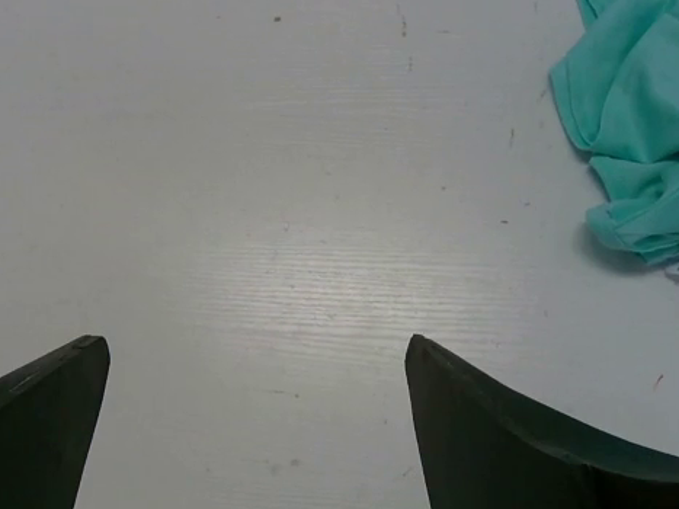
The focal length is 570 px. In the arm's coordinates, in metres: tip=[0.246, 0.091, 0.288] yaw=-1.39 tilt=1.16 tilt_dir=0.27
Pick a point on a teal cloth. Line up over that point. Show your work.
Teal cloth: pixel (649, 89)
Where the gripper would land: (351, 411)
Gap right in the picture ≈ 0.218 m
Gap up in the picture ≈ 0.217 m
Picture right, in the arm's axes = (cos(yaw), sin(yaw)) = (cos(-1.39), sin(-1.39)) = (0.180, -0.984)
Picture up, in the arm's axes = (-sin(yaw), cos(yaw)) = (0.984, 0.180)
Move = gap right * picture right + gap up * picture up = 0.218 * (0.180, -0.984) + 0.217 * (0.984, 0.180) = (0.253, -0.175) m
New position = tip + move = (0.246, 0.091) + (0.253, -0.175) = (0.499, -0.084) m
Length of the move = sqrt(0.253^2 + (-0.175)^2) = 0.308 m
Already lined up (within 0.02 m)? 0.308 >= 0.02, so no
